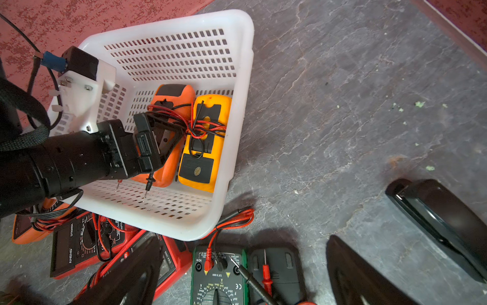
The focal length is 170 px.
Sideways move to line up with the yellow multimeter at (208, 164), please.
It's 47 millimetres left.
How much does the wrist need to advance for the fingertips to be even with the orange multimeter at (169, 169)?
Around 157 millimetres forward.
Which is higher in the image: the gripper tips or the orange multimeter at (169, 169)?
In the image, the orange multimeter at (169, 169) appears higher than the gripper tips.
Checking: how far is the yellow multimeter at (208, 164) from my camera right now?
Estimated at 245 millimetres.
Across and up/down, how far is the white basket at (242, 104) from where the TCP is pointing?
It needs 0 millimetres right and 47 millimetres up.
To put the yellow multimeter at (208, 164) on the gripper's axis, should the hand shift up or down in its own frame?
Move the gripper down.
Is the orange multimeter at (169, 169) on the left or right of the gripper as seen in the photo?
left
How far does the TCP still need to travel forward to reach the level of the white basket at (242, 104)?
Close to 120 millimetres.
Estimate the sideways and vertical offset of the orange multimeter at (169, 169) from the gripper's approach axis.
Go 111 millimetres left and 54 millimetres down.
